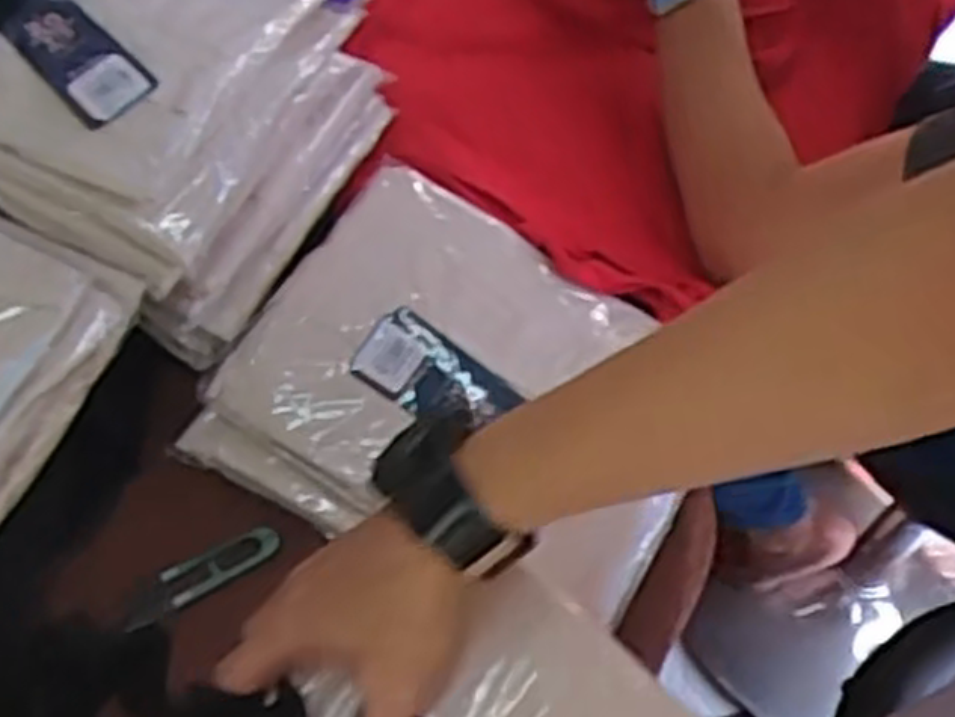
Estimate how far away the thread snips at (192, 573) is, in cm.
64.3
